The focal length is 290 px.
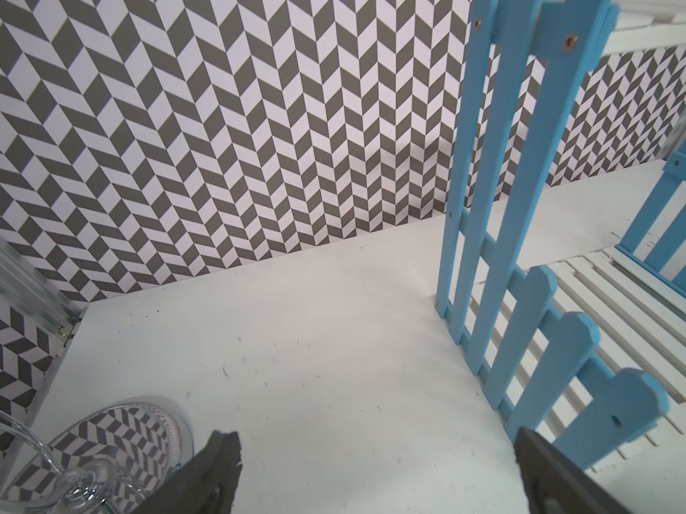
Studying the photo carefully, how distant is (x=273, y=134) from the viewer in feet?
1.312

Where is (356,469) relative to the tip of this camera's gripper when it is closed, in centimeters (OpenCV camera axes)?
(0.7, 12.7, 16.0)

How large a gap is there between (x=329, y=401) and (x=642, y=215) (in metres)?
0.465

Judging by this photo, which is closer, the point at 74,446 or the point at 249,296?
the point at 74,446

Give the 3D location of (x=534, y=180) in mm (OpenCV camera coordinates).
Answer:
(116, -43, 169)

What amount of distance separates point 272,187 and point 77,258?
294mm

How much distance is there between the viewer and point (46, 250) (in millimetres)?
423

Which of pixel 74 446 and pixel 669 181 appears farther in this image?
pixel 669 181

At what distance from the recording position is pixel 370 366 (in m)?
0.323

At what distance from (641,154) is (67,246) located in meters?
1.065

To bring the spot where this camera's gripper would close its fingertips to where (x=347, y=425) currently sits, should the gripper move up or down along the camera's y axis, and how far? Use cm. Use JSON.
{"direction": "down", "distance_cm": 10.3}

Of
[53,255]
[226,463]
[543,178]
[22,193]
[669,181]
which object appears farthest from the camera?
[53,255]

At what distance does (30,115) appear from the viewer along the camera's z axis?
13.51 inches

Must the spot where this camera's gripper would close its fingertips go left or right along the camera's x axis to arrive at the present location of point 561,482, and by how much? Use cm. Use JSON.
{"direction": "right", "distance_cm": 4.6}

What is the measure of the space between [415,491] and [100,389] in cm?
36.4

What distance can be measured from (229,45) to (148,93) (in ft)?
0.344

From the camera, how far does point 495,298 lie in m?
0.231

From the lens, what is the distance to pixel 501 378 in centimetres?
25.0

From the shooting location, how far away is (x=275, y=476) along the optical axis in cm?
25.6

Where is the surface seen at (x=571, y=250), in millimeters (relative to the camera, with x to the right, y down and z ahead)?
(359, -10, 431)

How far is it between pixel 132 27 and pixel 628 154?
86.4 cm

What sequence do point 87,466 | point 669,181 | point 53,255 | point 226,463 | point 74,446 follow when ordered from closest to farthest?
point 226,463 → point 87,466 → point 74,446 → point 669,181 → point 53,255

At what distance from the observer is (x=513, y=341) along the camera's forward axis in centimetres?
21.8

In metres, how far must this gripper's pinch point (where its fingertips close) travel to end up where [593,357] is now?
0.148

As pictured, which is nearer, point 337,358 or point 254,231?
point 337,358

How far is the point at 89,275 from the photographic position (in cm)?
45.5

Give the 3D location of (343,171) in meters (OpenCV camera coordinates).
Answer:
(0.003, -0.123, 0.454)
